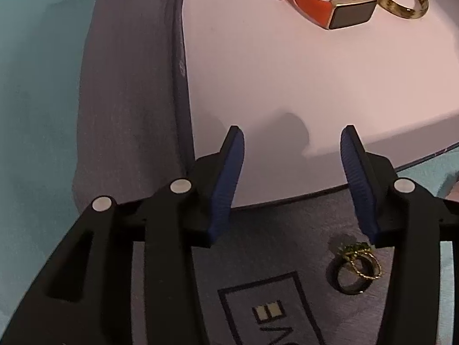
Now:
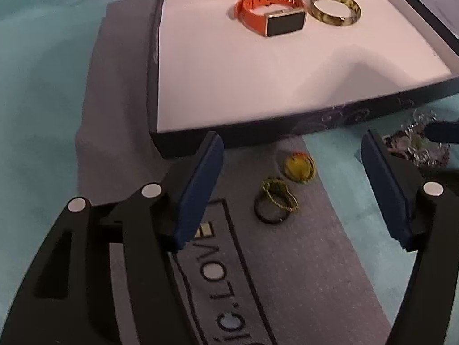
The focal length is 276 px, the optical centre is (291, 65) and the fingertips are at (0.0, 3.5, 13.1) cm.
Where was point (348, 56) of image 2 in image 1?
[423, 62]
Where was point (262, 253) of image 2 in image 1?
[340, 325]
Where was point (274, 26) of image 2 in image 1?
[341, 16]
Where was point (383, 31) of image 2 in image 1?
[449, 28]
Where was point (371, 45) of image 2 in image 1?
[441, 45]
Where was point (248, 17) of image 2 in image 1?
out of view
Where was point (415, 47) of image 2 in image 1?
out of view
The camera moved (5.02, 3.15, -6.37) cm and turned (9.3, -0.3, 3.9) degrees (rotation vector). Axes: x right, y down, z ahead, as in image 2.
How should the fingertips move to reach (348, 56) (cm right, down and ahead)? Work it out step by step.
Same point in image 1: (423, 62)
Lens distortion: too large to triangulate
Depth ≈ 26.1 cm
Right of the camera = (x - centre x) × depth / focal length = (348 - 291) × 26.1 / 276 = 5.4 cm
Down from the camera = (y - centre y) × depth / focal length = (56 - 65) × 26.1 / 276 = -0.9 cm
From the fingertips = (right, down, depth) - fingertips = (5.4, -0.9, 26.1) - (0.0, 3.5, 13.1) = (5.4, -4.4, 13.0) cm
Would the fingertips close on that exact spot? no
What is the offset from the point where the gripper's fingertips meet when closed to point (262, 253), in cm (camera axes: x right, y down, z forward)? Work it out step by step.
Same point in image 1: (340, 325)
Lens distortion: too large to triangulate
Depth ≈ 12.9 cm
Right of the camera ≈ -1.6 cm
Down from the camera ≈ 10.6 cm
From the fingertips = (right, down, depth) - fingertips = (-1.6, 10.6, 12.9) - (0.0, 3.5, 13.1) = (-1.6, 7.1, -0.2) cm
Would the fingertips close on that exact spot? no
